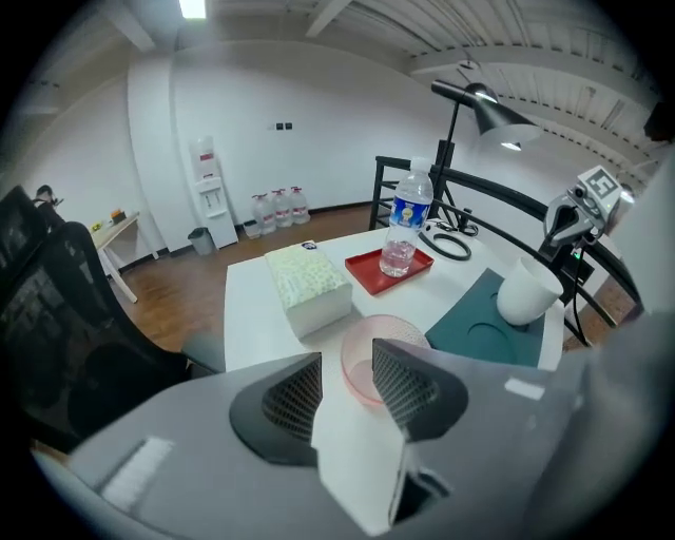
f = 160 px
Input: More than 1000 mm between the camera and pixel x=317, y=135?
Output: Yes.
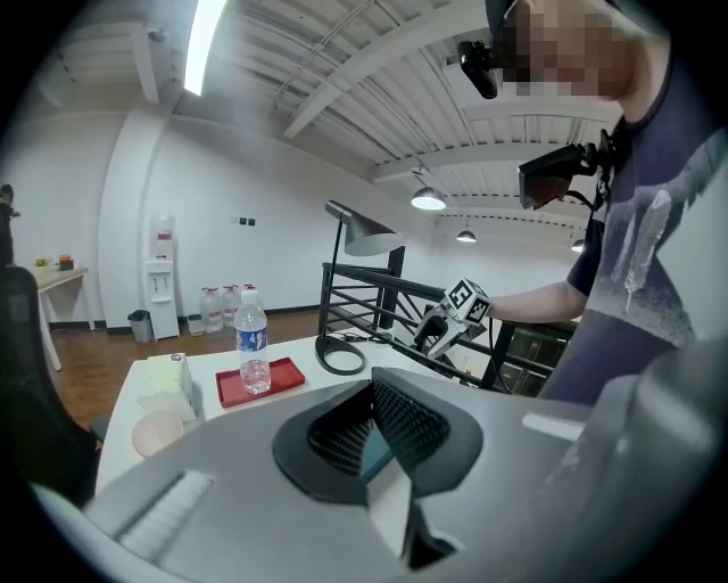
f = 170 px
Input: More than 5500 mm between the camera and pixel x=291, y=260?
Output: No.
